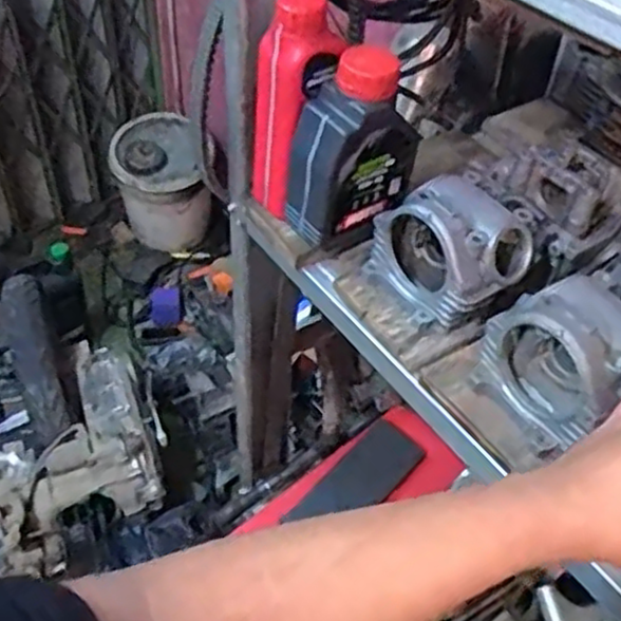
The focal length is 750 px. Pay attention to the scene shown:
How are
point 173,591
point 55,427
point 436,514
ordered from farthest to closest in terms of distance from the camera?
point 55,427 > point 436,514 > point 173,591

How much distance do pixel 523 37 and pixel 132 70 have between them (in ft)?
4.433

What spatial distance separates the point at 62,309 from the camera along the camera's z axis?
1809mm

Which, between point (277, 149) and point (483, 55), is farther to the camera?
point (483, 55)

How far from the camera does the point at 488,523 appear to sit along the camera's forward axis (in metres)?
0.436

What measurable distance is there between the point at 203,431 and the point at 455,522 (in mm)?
1319

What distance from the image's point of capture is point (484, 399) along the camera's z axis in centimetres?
62.7

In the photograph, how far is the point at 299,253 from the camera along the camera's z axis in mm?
730

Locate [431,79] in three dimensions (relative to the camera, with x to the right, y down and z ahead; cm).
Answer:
(16.6, -31.8, 102.5)

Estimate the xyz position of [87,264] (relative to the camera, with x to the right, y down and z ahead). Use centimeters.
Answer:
(-67.4, -13.9, 223.8)

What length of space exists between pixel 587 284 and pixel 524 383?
9.7 centimetres

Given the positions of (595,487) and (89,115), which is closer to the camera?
(595,487)

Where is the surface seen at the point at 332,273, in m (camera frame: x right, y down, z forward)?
(0.021, -0.038, 0.753)

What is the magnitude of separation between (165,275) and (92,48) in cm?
65.5

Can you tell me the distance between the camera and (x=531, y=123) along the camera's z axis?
35.18 inches

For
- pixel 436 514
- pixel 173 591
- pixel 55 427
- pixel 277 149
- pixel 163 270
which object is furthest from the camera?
pixel 163 270

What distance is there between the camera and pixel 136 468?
138.8cm

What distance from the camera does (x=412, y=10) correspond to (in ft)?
2.912

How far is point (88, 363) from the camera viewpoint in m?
1.548

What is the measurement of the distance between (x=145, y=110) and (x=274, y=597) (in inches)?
79.18

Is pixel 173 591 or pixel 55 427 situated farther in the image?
pixel 55 427

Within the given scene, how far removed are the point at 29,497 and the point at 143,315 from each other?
754mm

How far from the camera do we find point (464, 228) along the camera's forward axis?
2.121 feet
